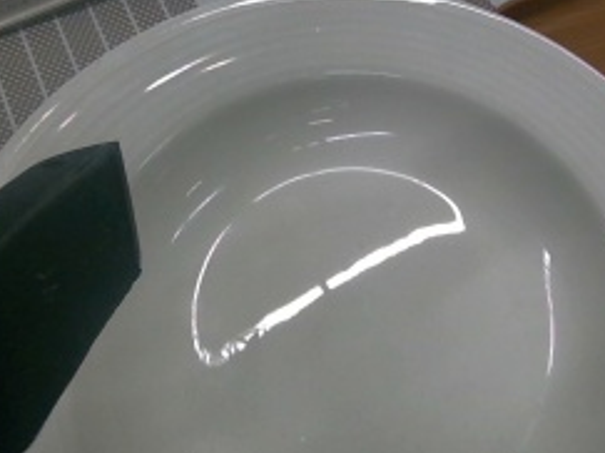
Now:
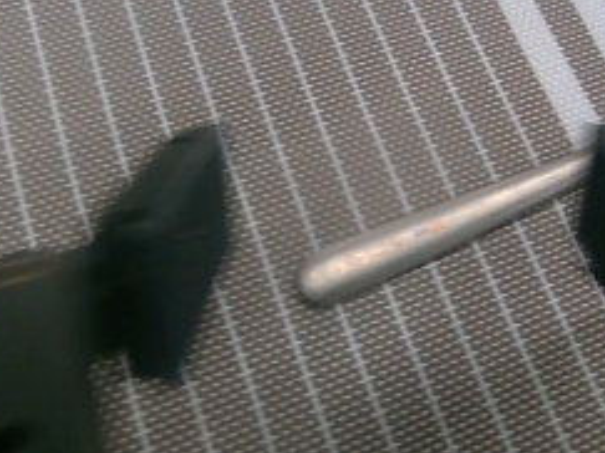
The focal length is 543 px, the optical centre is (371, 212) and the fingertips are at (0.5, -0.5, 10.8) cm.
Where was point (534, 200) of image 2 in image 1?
out of view
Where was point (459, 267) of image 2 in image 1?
[77, 22]
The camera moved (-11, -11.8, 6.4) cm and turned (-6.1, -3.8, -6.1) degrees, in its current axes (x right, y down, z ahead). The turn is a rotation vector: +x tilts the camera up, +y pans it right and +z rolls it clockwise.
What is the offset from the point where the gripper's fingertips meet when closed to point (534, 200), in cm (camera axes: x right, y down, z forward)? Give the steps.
Same point in image 1: out of view, so can't triangulate
Depth: about 14.1 cm
Right of the camera = (x - centre x) * depth / focal length = (534 - 371) * 14.1 / 543 = 4.2 cm
Down from the camera = (y - centre y) * depth / focal length = (200 - 212) * 14.1 / 543 = -0.3 cm
From the fingertips = (right, down, depth) - fingertips = (4.2, -0.3, 14.1) - (0.5, -0.5, 10.8) = (3.7, 0.2, 3.3) cm
If I closed now, would that point be between the fingertips? no
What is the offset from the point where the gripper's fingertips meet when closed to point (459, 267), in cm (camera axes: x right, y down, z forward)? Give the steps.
Same point in image 1: (77, 22)
Lens distortion: small
With the camera's turn undone = (77, 22) rotated by (6.1, 3.8, 6.1) degrees = (135, -67)
Shift in y = -67 - 267 = -334 px
Pixels from centre = -67 - 212 = -279 px
Depth = (focal length * move down - pixels from centre * move ahead) / shift = (543 * (-11.8) - (-279) * 6.4) / (-334) = (-6407.4 - (-1785.6)) / (-334) = -4621.8 / (-334) = 13.8 cm
Right of the camera = (x - centre x) * depth / focal length = (459 - 371) * 13.8 / 543 = 2.2 cm
Down from the camera = (y - centre y) * depth / focal length = (267 - 212) * 13.8 / 543 = 1.4 cm
From the fingertips = (right, down, depth) - fingertips = (2.2, 1.4, 13.8) - (0.5, -0.5, 10.8) = (1.7, 1.9, 3.0) cm
If I closed now, would that point be between the fingertips? no
